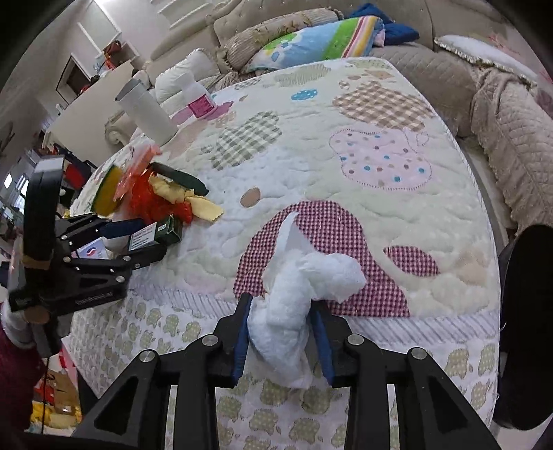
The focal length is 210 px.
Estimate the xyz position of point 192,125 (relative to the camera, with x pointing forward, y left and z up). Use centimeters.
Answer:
(35.3, 17.1, 24.2)

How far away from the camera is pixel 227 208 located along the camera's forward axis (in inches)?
7.56

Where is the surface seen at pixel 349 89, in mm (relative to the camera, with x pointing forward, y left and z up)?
(230, -101, 223)

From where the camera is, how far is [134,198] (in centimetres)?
20.0

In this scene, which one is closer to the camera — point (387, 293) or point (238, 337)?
point (238, 337)

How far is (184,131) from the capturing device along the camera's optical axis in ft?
1.16

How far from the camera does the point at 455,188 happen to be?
0.399 feet

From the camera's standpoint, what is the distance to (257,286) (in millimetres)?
145

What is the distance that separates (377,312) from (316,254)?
5.1cm

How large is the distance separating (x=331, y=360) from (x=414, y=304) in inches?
2.72

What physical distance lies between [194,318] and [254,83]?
458mm

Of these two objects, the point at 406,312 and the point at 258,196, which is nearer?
the point at 406,312

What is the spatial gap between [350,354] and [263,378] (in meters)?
0.07

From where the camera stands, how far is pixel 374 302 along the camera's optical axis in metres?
0.11

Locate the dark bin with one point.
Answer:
(525, 329)

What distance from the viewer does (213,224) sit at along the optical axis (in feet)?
0.62

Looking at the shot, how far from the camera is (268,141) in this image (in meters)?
0.22

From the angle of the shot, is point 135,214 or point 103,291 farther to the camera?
point 135,214

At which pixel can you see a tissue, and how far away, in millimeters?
(303, 287), 97 millimeters
